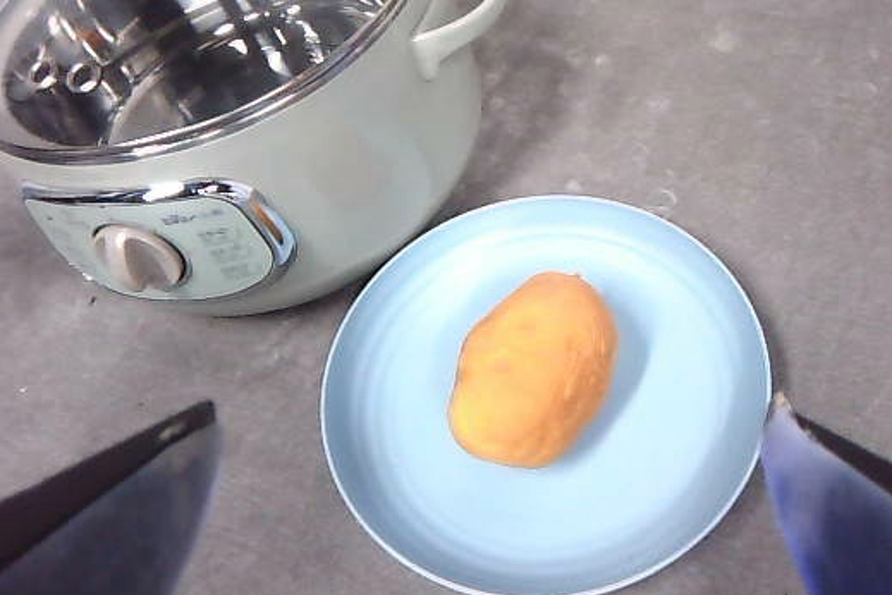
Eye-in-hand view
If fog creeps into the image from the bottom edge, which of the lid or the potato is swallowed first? the potato
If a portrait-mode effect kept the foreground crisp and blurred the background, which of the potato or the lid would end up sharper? the potato
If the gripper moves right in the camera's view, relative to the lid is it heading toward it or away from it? away from it
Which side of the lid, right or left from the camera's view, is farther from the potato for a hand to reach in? left
